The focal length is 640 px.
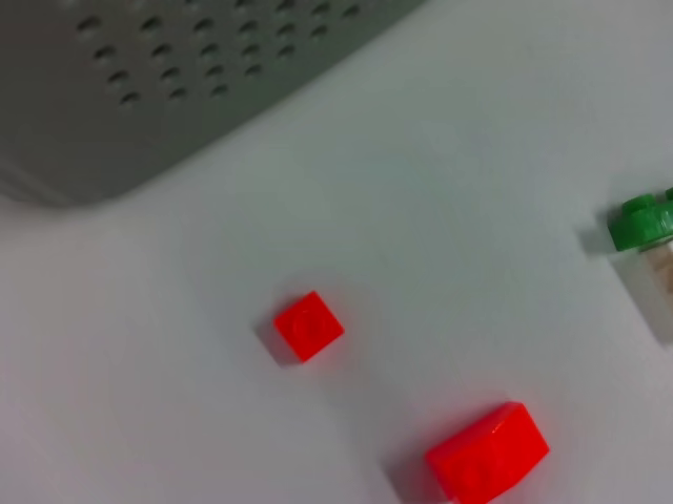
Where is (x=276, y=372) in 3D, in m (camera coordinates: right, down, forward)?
(-0.016, 0.034, 0.188)

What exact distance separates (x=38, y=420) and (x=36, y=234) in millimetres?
53

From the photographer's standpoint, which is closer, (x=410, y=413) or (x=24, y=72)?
(x=24, y=72)

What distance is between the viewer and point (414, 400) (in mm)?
190

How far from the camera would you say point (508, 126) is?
0.681 feet

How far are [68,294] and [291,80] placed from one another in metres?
0.089

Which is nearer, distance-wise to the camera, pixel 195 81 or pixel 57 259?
pixel 195 81

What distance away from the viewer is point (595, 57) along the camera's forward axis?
21.5 centimetres

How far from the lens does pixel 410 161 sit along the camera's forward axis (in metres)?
0.203

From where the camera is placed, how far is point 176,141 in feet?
0.561

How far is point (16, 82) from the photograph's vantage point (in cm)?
11.1

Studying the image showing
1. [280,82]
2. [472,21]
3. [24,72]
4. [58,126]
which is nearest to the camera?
[24,72]

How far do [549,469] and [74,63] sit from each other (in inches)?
6.50

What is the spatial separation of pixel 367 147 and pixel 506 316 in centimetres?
6.8

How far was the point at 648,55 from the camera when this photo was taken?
21.6cm

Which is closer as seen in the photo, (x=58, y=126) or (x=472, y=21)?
(x=58, y=126)

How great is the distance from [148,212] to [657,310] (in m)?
0.159

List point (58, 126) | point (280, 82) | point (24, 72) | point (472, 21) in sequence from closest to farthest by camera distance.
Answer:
1. point (24, 72)
2. point (58, 126)
3. point (280, 82)
4. point (472, 21)

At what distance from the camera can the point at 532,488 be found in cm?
18.9

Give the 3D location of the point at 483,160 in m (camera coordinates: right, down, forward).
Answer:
(0.049, -0.031, 0.205)

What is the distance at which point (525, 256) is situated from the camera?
201mm

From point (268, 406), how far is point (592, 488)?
98mm

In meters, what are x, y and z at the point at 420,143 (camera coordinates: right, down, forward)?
(0.029, -0.036, 0.204)
